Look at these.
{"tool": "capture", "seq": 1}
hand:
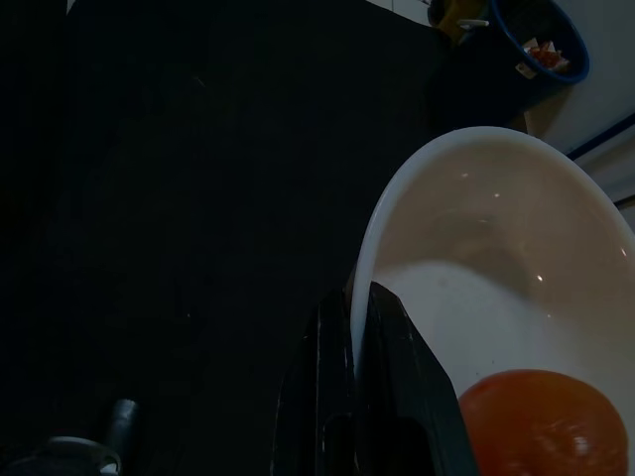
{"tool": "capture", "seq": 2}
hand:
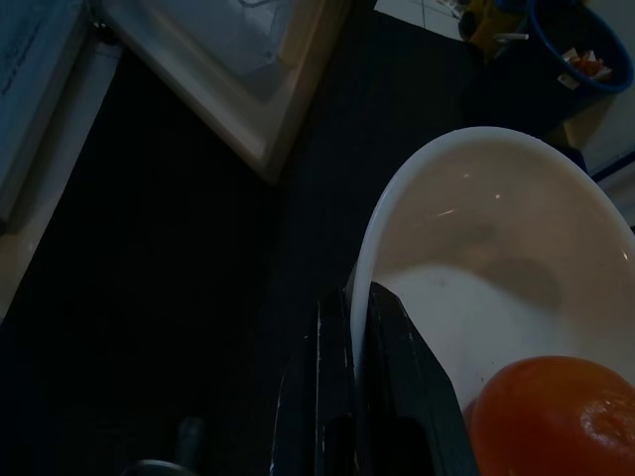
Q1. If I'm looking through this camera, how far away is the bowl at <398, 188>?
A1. 9.5 centimetres

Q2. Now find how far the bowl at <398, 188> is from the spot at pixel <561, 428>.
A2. 7.3 centimetres

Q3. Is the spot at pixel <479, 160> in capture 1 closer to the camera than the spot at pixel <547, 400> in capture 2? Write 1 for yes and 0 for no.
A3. 0

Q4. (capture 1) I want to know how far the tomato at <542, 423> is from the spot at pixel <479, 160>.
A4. 7.6 centimetres

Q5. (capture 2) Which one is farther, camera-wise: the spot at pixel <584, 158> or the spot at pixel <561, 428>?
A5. the spot at pixel <584, 158>

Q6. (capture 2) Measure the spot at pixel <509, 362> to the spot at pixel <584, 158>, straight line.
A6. 107.7 centimetres

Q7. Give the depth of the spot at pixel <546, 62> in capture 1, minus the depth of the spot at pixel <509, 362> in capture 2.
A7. 80.0 centimetres

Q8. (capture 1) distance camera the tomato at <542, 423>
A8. 10.3 centimetres

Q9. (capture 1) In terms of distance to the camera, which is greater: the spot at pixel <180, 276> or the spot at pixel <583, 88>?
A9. the spot at pixel <583, 88>

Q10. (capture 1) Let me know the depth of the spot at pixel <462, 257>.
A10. 15.0 centimetres

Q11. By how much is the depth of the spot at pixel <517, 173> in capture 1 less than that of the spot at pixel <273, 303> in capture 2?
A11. 57.3 centimetres

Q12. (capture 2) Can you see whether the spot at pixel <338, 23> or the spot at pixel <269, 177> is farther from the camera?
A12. the spot at pixel <269, 177>

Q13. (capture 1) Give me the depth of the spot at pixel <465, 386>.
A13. 13.6 centimetres

